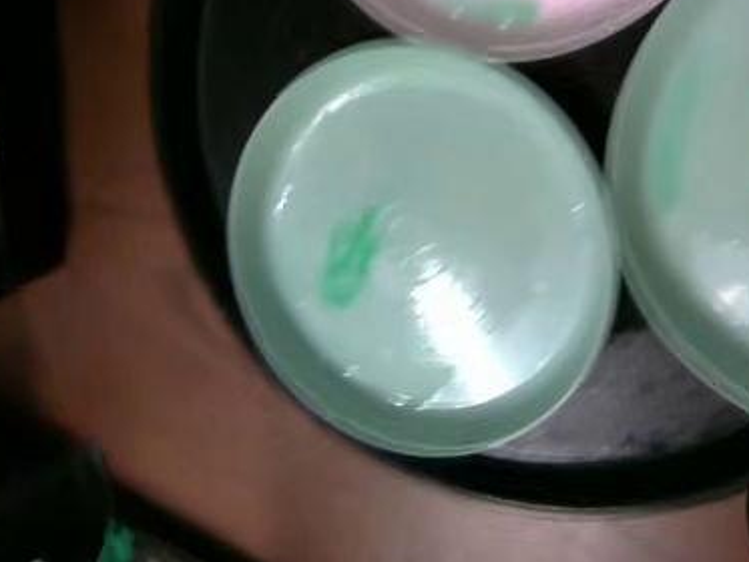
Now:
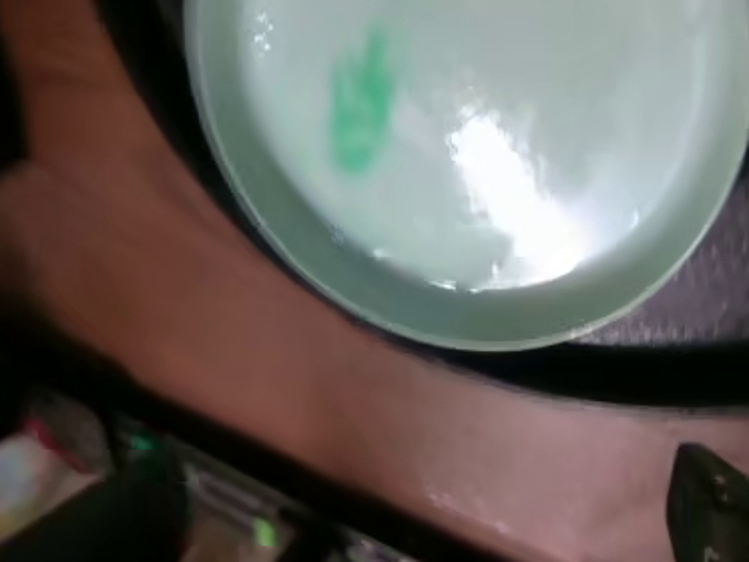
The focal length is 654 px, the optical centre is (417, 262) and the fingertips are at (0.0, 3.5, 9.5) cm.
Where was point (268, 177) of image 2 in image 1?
[272, 304]
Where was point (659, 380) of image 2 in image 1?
[559, 486]
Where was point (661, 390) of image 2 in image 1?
[560, 494]
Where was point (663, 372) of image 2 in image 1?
[559, 482]
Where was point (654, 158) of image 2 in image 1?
[552, 320]
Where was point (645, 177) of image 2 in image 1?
[548, 333]
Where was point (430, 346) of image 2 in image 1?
[380, 449]
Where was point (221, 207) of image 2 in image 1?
[229, 323]
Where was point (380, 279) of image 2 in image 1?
[347, 392]
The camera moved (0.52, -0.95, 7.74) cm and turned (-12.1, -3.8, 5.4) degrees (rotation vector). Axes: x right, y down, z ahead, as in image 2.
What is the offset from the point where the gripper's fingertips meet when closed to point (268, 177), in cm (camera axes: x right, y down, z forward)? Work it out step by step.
Same point in image 1: (272, 304)
Lens distortion: small
Corrected for the turn = (272, 304) rotated by (12.1, 3.8, -5.4) degrees = (314, 177)
Parallax in x = 314 - 268 = 46 px
Pixels from centre = 314 - 417 = -103 px
Depth = (focal length * move right - pixels from centre * move ahead) / parallax = (654 * 0.52 - (-103) * 7.74) / 46 = (340.08 - (-797.22)) / 46 = 1137.3 / 46 = 24.7 cm
Right of the camera = (x - centre x) * depth / focal length = (268 - 417) * 24.7 / 654 = -5.6 cm
Down from the camera = (y - centre y) * depth / focal length = (177 - 262) * 24.7 / 654 = -3.2 cm
Offset = (right, down, depth) - fingertips = (-5.6, -3.2, 24.7) - (0.0, 3.5, 9.5) = (-5.6, -6.7, 15.2) cm
Between the fingers? no
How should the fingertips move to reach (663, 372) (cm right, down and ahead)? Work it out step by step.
Same point in image 1: (559, 482)
Lens distortion: small
Corrected for the turn = (559, 482) rotated by (12.1, 3.8, -5.4) degrees = (611, 323)
Parallax in x = 611 - 663 = -52 px
Pixels from centre = 611 - 417 = 194 px
Depth = (focal length * move right - pixels from centre * move ahead) / parallax = (654 * 0.52 - 194 * 7.74) / (-52) = (340.08 - 1501.56) / (-52) = -1161.48 / (-52) = 22.3 cm
Right of the camera = (x - centre x) * depth / focal length = (663 - 417) * 22.3 / 654 = 8.4 cm
Down from the camera = (y - centre y) * depth / focal length = (372 - 262) * 22.3 / 654 = 3.8 cm
Offset = (right, down, depth) - fingertips = (8.4, 3.8, 22.3) - (0.0, 3.5, 9.5) = (8.4, 0.3, 12.8) cm
Between the fingers? no
